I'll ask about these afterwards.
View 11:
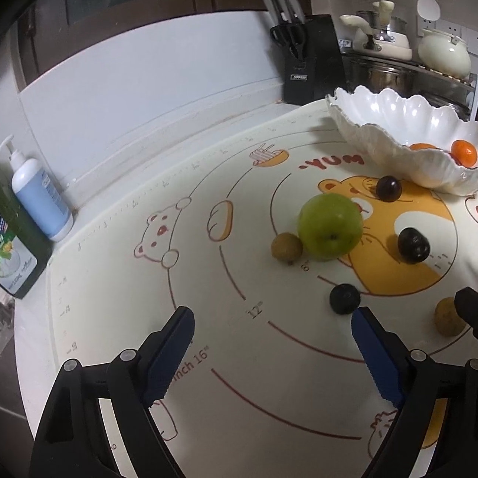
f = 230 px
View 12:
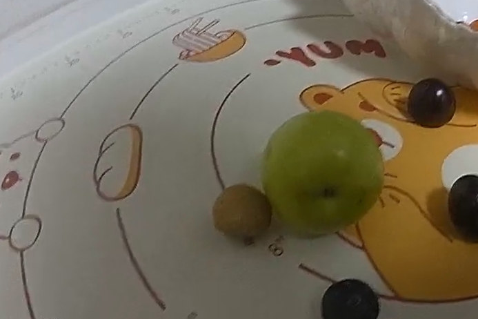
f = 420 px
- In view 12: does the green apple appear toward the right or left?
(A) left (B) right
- B
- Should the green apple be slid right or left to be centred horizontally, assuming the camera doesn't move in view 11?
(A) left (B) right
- A
